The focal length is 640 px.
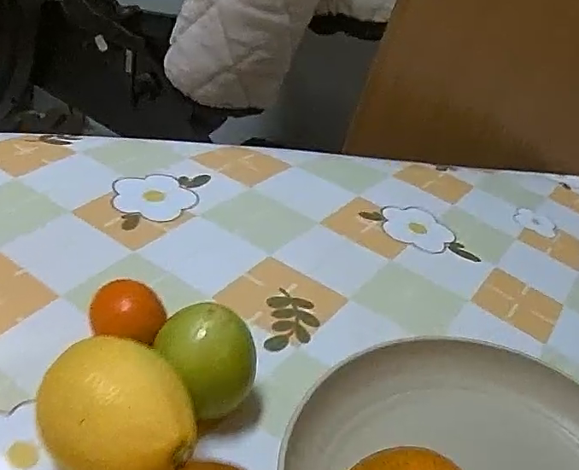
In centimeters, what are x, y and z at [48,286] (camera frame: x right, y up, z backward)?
(-12.6, -2.2, -31.7)

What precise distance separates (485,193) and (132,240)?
29.9 centimetres

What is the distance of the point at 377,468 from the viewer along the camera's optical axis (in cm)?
14.4

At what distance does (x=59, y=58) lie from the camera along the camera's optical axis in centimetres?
110.1

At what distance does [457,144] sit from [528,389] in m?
0.402

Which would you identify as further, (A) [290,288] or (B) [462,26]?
(B) [462,26]

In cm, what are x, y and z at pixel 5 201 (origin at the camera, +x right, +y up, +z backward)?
(-17.6, 2.6, -36.8)

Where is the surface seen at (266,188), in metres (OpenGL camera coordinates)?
(-0.017, 0.032, -0.442)

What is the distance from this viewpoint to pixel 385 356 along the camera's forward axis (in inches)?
11.51

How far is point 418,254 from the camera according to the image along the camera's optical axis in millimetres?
414

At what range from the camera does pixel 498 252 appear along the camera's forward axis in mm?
441

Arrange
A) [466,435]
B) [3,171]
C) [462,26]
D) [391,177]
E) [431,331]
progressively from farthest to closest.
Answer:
1. [462,26]
2. [391,177]
3. [3,171]
4. [431,331]
5. [466,435]

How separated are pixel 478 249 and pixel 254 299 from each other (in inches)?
7.05

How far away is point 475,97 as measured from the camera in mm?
630

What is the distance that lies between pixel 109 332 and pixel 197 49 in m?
0.586

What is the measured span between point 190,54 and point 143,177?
1.380 feet

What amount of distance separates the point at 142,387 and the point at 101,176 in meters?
0.230

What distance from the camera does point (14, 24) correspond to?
104.8 cm

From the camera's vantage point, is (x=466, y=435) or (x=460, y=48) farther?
(x=460, y=48)

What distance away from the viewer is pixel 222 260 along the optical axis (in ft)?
1.199

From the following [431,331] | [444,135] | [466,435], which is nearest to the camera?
[466,435]

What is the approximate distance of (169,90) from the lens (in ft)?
3.417

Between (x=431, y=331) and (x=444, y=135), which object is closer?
(x=431, y=331)
